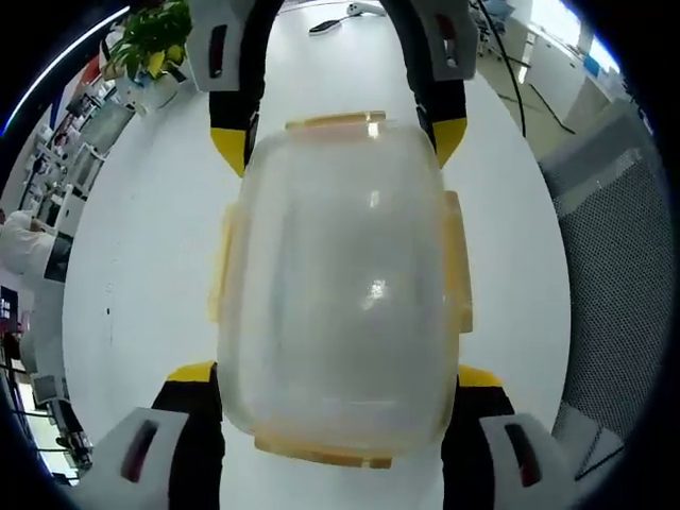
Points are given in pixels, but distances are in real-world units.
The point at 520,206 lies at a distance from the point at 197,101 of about 569mm.
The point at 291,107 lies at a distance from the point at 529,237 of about 296mm.
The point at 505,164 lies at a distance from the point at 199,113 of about 474mm.
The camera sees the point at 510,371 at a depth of 120mm.
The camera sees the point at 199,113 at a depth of 287mm.
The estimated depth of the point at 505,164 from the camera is 164mm.
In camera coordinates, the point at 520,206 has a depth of 151mm.
